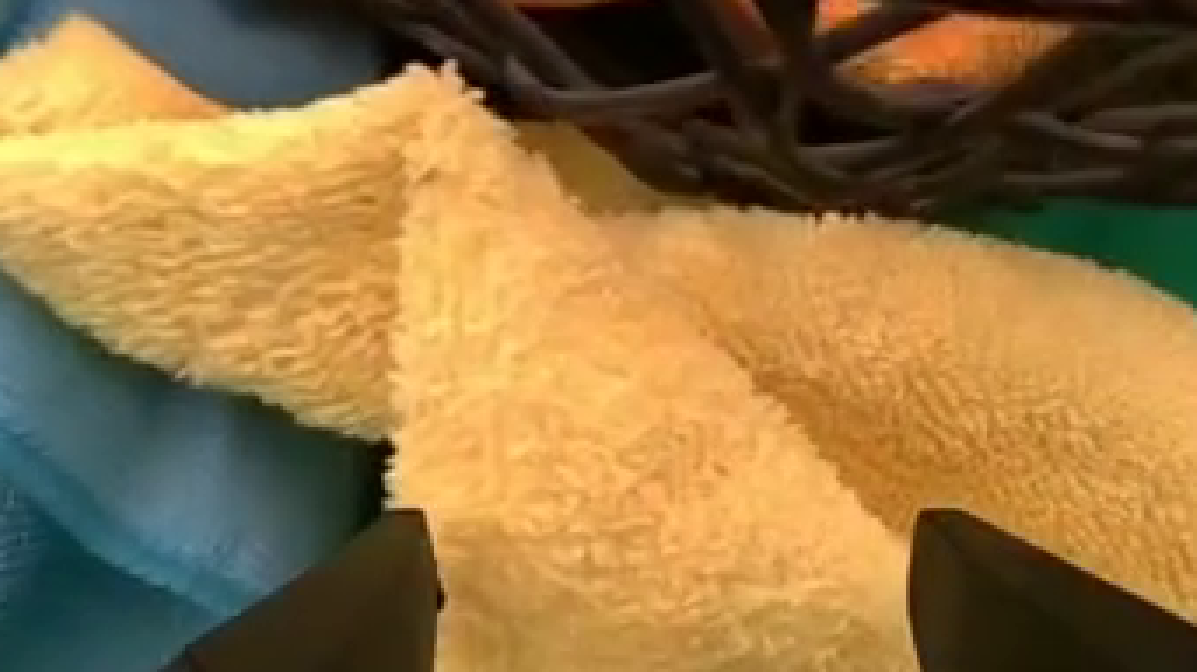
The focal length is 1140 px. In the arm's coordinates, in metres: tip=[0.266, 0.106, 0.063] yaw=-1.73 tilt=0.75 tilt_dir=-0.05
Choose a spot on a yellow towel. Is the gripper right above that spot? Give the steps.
Yellow towel: at (684, 390)
Where the gripper would land: (686, 599)
Gap right in the image ~ 0.000 m
Gap up in the image ~ 0.022 m
Image right, in the arm's axes = (cos(yaw), sin(yaw)) = (cos(-1.73), sin(-1.73)) = (-0.159, -0.987)
Image up, in the arm's axes = (-sin(yaw), cos(yaw)) = (0.987, -0.159)
Move = gap right * image right + gap up * image up = 0.000 * (-0.159, -0.987) + 0.022 * (0.987, -0.159) = (0.022, -0.003) m
New position = tip + move = (0.266, 0.106) + (0.022, -0.003) = (0.288, 0.103) m
Distance to move = sqrt(0.022**2 + (-0.003)**2) = 0.022 m
Lined up (within 0.02 m)? 0.022 >= 0.02, so no
